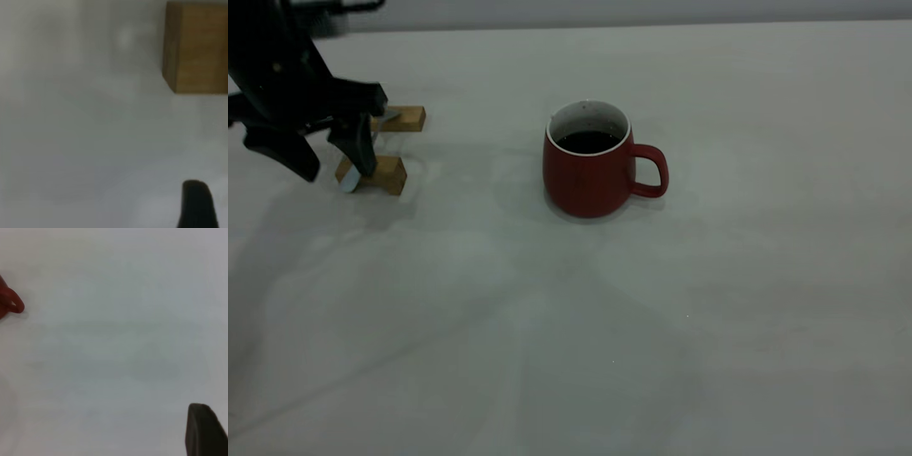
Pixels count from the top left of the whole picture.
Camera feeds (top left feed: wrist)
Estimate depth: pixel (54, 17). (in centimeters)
16.8 cm
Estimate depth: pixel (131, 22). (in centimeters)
16.9 cm
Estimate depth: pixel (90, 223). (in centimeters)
19.9 cm
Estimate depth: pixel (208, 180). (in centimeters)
19.3 cm
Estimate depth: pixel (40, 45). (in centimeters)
17.2 cm
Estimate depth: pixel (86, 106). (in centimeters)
18.0 cm
